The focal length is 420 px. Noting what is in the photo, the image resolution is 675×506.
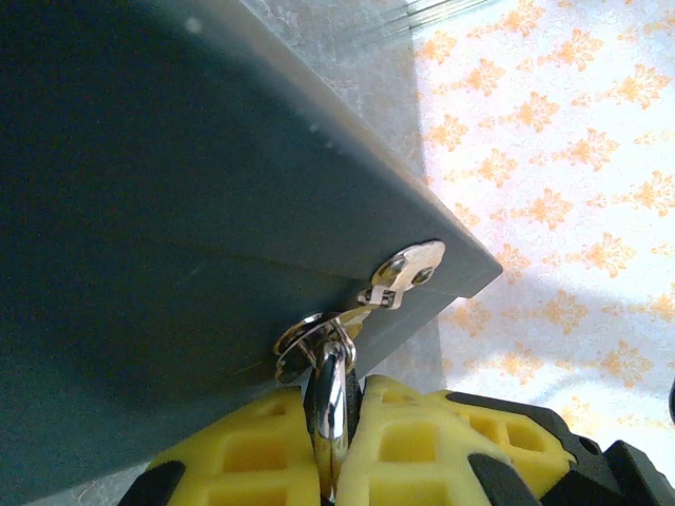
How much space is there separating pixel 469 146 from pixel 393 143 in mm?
203

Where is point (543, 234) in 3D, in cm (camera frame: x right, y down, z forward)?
(29.6, -2.7, 57.8)

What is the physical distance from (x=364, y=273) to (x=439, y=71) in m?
0.663

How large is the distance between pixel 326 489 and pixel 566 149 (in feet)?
2.059

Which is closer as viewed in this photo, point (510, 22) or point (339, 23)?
point (339, 23)

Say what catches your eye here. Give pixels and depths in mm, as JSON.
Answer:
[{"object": "shackle", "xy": [332, 393], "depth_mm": 73}]

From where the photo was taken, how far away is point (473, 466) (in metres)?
0.059

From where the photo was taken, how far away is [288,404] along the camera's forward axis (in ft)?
0.263

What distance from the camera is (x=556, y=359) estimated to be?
562mm

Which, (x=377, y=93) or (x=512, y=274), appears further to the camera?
(x=512, y=274)

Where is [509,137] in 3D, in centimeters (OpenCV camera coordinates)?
(26.0, -17.1, 60.5)

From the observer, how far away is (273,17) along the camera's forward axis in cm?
28.2

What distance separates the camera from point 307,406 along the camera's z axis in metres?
0.081

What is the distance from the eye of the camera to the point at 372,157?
0.063 meters

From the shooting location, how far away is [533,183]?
1.928 ft

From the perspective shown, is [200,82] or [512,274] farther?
[512,274]

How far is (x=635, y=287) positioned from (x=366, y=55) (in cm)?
44.2

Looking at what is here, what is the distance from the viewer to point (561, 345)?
56.0cm
